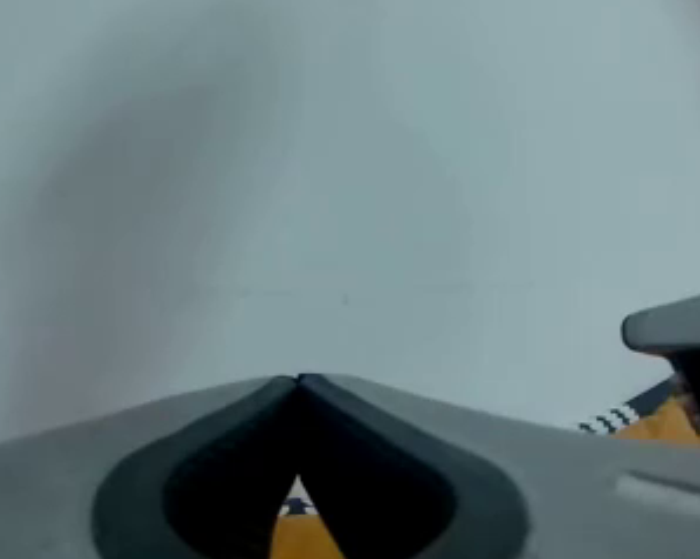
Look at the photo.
Q: Distance of the bare wall located at (254, 36) from the lens? (Unit: centimetres) Leave out the unit.
A: 35.7
Q: What distance separates the spot at (494, 38) from the camera? (Unit: centimetres) Leave out the unit.
A: 50.1
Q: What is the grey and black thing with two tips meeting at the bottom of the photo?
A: It is the gripper that the camera is mounted on.
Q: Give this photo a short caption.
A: Robot gripper facing a plain pale surface
Q: What distance separates the spot at (454, 45) from the bare wall located at (254, 36)? (Unit: centimetres) Leave out the unit.
A: 31.2
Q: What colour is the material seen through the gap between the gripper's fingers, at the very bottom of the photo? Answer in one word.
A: Orange
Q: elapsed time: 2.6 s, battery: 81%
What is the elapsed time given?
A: 2.6 s
Q: Which of the spot at (562, 280) and the spot at (219, 337) is the camera farther from?
A: spot at (562, 280)
